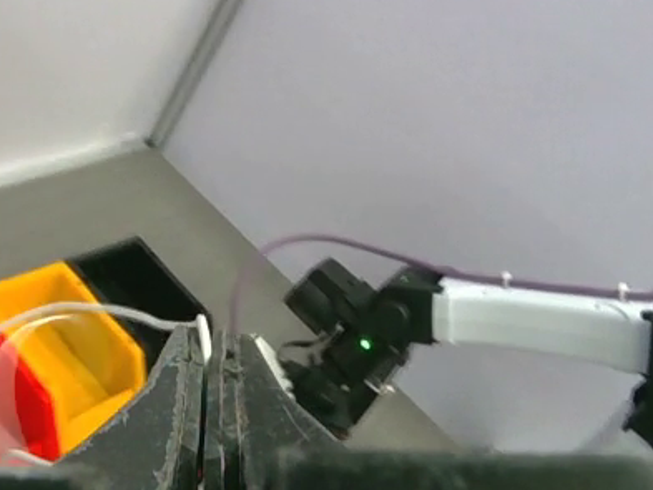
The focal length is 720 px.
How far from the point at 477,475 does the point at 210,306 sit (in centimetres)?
96.5

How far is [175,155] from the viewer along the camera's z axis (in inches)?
47.80

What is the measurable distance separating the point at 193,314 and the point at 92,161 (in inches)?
14.00

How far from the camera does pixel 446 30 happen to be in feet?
3.155

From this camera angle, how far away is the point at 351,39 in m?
1.021

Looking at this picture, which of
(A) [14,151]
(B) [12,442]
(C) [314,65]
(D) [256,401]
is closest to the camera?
(D) [256,401]

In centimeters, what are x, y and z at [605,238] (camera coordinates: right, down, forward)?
(34.3, -0.8, 95.0)

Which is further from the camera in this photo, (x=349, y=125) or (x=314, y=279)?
(x=349, y=125)

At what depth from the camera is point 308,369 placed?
763 millimetres

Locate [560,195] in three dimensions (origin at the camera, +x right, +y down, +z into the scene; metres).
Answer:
(0.292, -0.063, 0.959)

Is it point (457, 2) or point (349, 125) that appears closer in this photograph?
point (457, 2)

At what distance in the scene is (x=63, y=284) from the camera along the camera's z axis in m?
0.770

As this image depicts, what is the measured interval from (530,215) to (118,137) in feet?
2.085

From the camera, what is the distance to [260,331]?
1.000 meters

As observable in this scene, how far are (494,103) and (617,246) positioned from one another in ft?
0.768

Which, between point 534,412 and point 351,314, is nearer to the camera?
point 351,314

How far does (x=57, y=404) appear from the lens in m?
0.670

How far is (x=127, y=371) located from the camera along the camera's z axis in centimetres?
75.4

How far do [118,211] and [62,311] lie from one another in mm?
273

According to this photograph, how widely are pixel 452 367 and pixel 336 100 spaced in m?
0.429

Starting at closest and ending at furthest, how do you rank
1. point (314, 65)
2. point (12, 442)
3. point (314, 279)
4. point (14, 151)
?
point (12, 442) < point (314, 279) < point (14, 151) < point (314, 65)

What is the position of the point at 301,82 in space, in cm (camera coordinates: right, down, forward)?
(-4.0, -24.2, 107.1)

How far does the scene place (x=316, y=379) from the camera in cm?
74.7
